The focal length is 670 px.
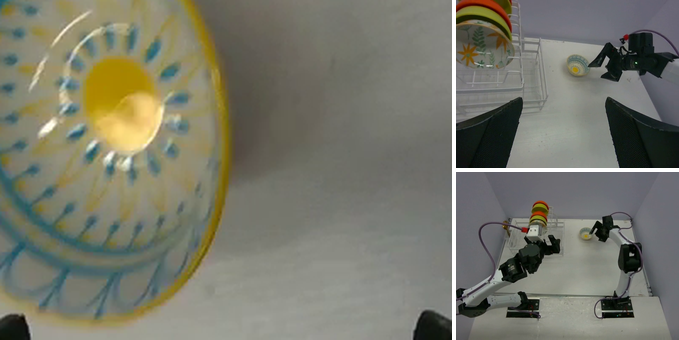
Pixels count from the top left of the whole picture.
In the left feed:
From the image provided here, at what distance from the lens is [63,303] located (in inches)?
8.08

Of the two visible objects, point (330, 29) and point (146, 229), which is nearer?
point (330, 29)

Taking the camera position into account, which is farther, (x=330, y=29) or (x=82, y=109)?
(x=82, y=109)

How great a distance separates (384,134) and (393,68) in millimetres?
19

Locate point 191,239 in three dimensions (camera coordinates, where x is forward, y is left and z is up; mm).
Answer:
(183, 9, -19)

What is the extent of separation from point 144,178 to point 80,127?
1.16 inches

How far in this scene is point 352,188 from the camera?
0.21 metres

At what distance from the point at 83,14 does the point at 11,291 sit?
0.09m

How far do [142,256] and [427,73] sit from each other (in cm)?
10.0

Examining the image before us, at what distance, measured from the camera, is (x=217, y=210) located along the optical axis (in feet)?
0.55

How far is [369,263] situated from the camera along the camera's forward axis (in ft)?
0.69

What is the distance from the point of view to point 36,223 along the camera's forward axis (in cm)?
22.8

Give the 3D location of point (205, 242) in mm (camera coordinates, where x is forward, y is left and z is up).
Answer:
(171, 5, -19)

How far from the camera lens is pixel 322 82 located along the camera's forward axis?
20.2 cm

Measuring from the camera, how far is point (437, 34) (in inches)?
7.29

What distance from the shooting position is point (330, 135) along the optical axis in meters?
0.20

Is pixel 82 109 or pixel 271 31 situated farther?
pixel 82 109
